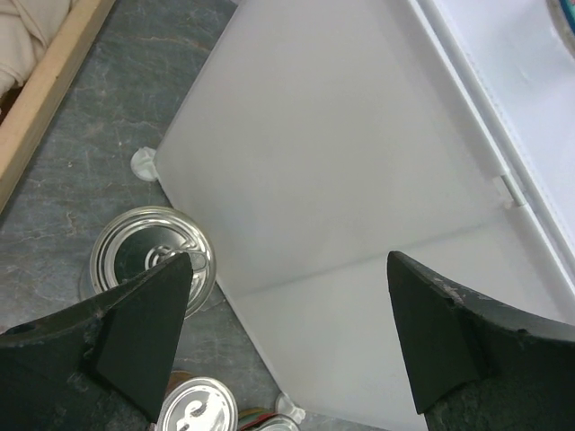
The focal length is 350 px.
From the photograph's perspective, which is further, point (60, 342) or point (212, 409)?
point (212, 409)

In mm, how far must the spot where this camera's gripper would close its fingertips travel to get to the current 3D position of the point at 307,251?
99

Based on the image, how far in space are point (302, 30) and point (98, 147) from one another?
26.6cm

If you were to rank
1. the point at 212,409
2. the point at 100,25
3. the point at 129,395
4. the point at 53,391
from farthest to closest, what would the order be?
the point at 100,25, the point at 212,409, the point at 129,395, the point at 53,391

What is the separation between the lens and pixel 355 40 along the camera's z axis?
160 mm

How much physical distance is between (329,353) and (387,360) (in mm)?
58

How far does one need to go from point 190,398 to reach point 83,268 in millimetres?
151

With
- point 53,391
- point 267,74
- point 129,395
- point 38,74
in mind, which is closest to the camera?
point 53,391

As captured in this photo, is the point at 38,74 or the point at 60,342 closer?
the point at 60,342

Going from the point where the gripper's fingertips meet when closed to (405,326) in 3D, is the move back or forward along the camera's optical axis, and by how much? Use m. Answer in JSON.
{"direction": "back", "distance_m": 0.026}

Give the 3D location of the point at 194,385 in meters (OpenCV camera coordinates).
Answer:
(-0.076, 0.131, 0.267)

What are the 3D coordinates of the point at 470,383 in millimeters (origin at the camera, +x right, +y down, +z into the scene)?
(40, 38, 78)

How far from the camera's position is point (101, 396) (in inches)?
3.17

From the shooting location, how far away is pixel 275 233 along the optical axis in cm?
26.4

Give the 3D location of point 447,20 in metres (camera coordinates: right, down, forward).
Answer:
(0.063, -0.079, 0.140)

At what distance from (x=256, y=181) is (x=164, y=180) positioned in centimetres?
14.7

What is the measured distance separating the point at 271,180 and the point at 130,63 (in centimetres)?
27.3

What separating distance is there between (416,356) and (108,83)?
1.317ft

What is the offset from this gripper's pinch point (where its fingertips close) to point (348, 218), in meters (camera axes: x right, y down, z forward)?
(0.035, -0.017, 0.059)

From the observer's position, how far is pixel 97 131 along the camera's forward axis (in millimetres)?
353

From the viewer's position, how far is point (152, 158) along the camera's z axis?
1.177 feet

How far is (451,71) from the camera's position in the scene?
0.139 metres

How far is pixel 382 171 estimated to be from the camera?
0.179 metres

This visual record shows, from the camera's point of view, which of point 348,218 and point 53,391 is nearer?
point 53,391

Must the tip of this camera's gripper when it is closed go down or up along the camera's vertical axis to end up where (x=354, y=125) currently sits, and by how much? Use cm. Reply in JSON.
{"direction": "up", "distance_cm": 6.5}

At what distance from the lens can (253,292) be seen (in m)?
0.326

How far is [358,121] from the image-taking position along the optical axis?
0.579 ft
